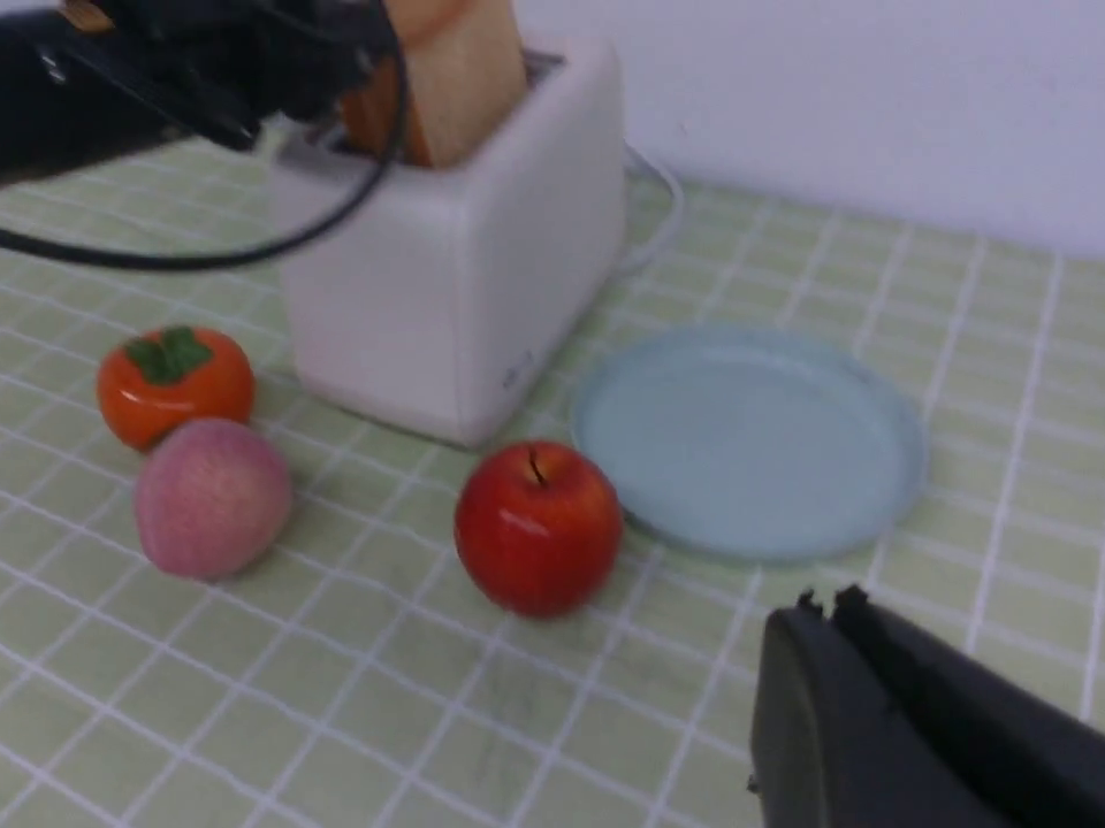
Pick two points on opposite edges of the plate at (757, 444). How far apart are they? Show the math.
Actual size ≈ 18.5 cm
Edges: (573, 407), (925, 477)
Apparent size = √((925 - 573)² + (477 - 407)²) = 359 px
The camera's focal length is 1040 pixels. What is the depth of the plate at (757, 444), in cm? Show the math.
Distance from the camera = focal length · actual size / apparent size = 1040 · 18.5 / 359 = 53.6 cm
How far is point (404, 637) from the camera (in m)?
0.501
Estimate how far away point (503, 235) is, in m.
0.519
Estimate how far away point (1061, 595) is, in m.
0.490
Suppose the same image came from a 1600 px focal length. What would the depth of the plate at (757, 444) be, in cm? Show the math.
Distance from the camera = focal length · actual size / apparent size = 1600 · 18.5 / 359 = 82.5 cm
